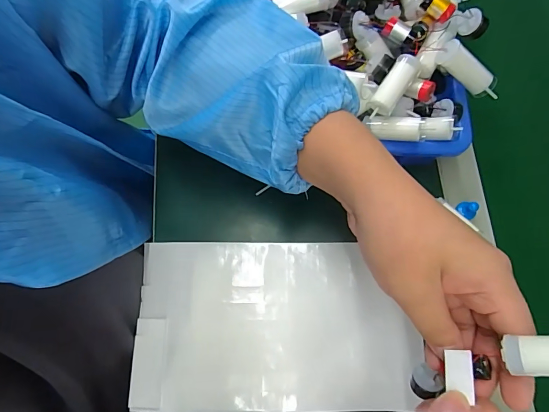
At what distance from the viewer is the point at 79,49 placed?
23.2 cm

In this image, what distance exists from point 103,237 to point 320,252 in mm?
190

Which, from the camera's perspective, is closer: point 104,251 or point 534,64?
point 104,251

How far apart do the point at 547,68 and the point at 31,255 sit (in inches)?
49.51

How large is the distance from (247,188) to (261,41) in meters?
0.153

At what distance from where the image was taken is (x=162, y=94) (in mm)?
280

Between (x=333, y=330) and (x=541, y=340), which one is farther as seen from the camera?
(x=333, y=330)

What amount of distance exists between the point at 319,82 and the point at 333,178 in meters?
0.063

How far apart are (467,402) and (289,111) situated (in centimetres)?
19.9

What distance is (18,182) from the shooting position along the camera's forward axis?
19.1 cm

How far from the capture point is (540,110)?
1.064m

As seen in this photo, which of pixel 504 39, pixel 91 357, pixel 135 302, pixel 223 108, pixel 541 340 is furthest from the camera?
pixel 504 39

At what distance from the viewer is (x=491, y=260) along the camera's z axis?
20.7 cm

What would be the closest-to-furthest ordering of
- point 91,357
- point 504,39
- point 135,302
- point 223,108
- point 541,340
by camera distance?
1. point 541,340
2. point 223,108
3. point 91,357
4. point 135,302
5. point 504,39

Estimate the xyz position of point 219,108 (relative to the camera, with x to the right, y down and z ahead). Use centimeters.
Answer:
(-3.9, -6.8, 25.8)

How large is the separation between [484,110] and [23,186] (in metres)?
1.278

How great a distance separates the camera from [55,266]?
0.758 ft

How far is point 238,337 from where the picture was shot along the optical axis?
0.334 metres

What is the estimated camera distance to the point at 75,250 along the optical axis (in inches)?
9.68

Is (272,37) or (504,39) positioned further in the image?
(504,39)

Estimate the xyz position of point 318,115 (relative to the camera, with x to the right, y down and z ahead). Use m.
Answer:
(0.028, -0.059, 0.237)

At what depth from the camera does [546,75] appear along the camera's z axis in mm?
1013

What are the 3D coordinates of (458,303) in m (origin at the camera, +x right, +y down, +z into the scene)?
(0.121, 0.065, 0.243)
